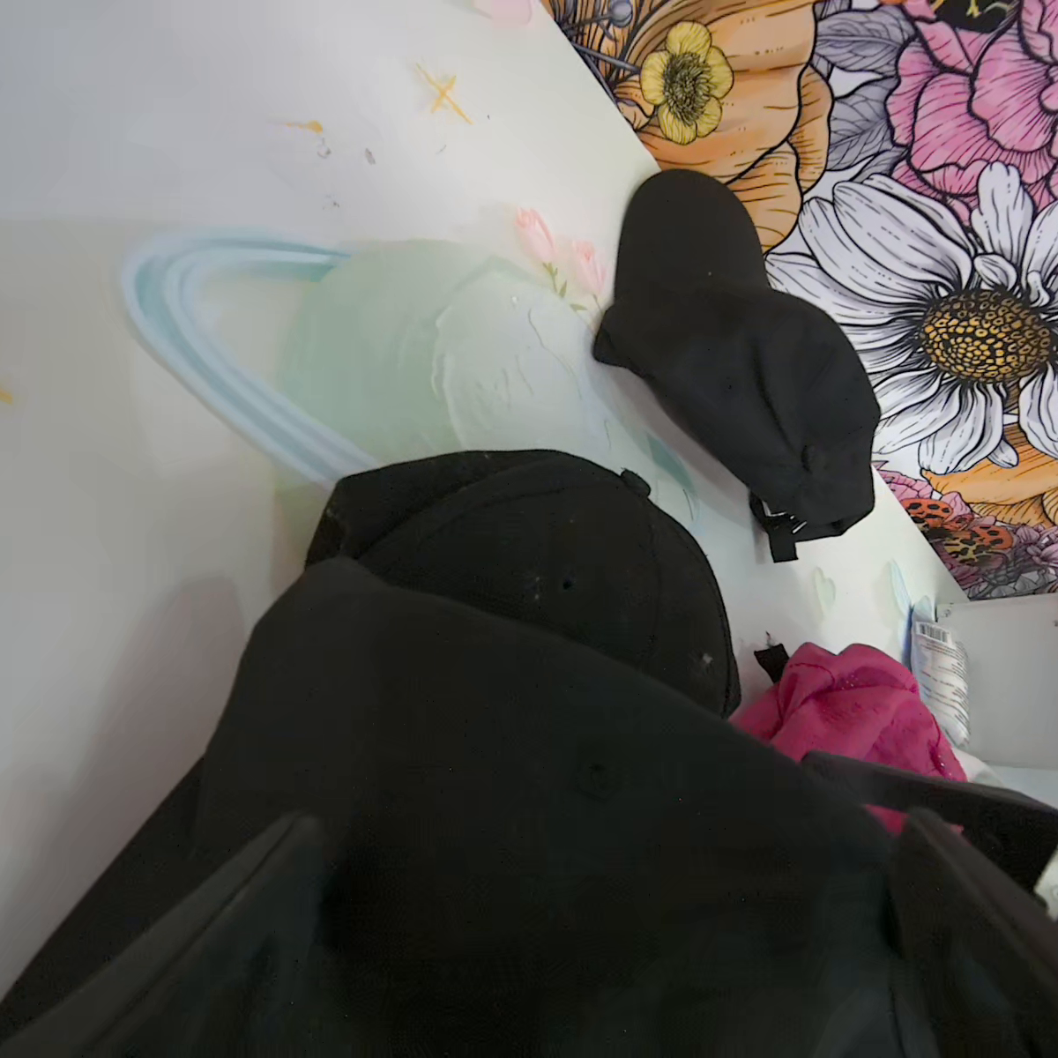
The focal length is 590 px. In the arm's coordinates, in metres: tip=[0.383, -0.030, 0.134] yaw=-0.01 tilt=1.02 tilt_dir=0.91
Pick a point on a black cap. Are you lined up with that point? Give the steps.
Black cap: pixel (748, 361)
Going straight down, the gripper lands at: (318, 770)
Offset right in the image ≈ 0.167 m
Offset up in the image ≈ 0.175 m
Image right, in the arm's axes = (cos(yaw), sin(yaw)) = (cos(-0.01), sin(-0.01)) = (1.000, -0.010)
Image up, in the arm's axes = (-sin(yaw), cos(yaw)) = (0.010, 1.000)
Move = offset right × image right + offset up × image up = 0.167 × (1.000, -0.010) + 0.175 × (0.010, 1.000) = (0.169, 0.173) m
New position = tip + move = (0.383, -0.030) + (0.169, 0.173) = (0.552, 0.143) m
Distance to move = √(0.169² + 0.173²) = 0.242 m
Lined up (within 0.02 m)? 0.242 ≥ 0.02, so no
